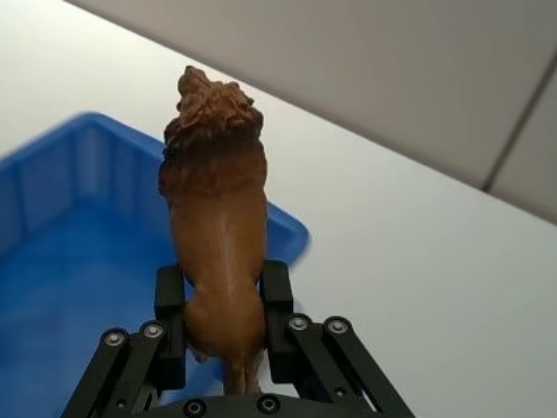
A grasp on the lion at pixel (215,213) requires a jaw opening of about 1 in.
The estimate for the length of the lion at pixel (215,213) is 3 in.
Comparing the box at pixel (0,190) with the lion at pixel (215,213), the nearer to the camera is the lion.
